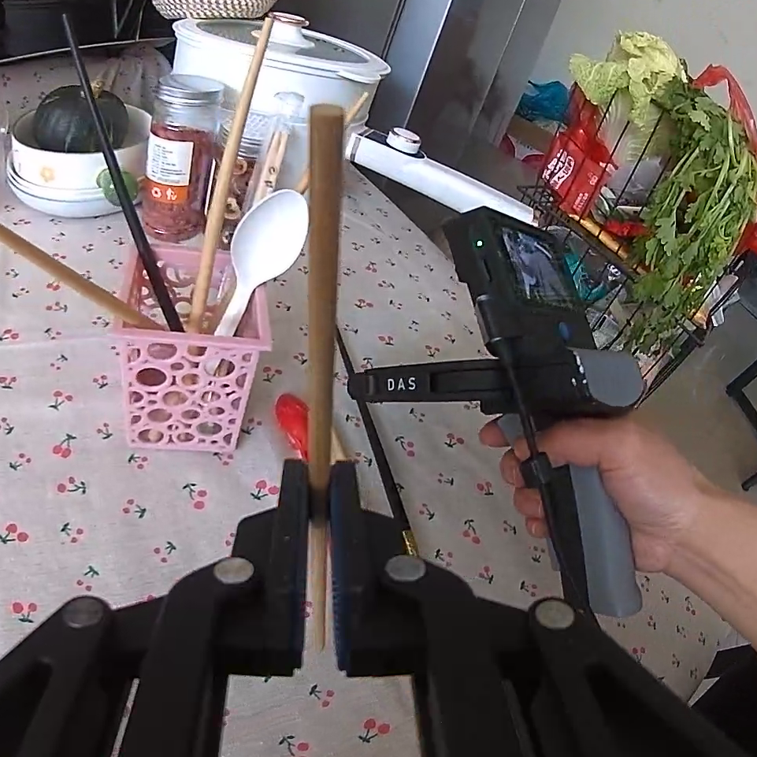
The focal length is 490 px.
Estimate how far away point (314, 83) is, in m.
0.385
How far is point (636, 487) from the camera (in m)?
0.178
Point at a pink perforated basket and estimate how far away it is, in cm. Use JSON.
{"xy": [187, 385], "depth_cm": 24.3}
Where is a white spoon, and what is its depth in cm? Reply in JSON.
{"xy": [270, 235], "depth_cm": 24.1}
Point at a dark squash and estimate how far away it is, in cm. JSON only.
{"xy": [61, 122], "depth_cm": 36.5}
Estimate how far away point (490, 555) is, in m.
0.280
